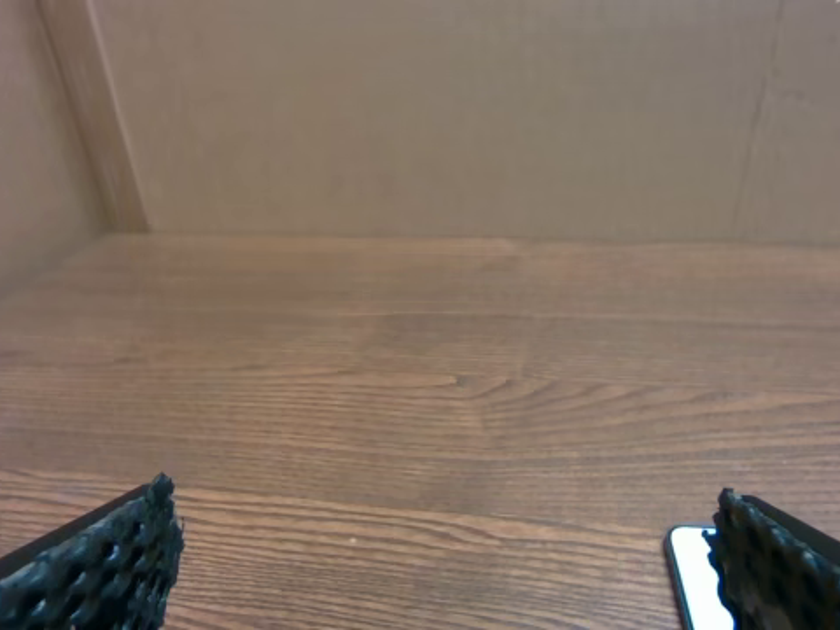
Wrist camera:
Distance between end-effector fingertips and the phone seen at (692, 585)? Reply in plain English. 21.5cm, roughly.
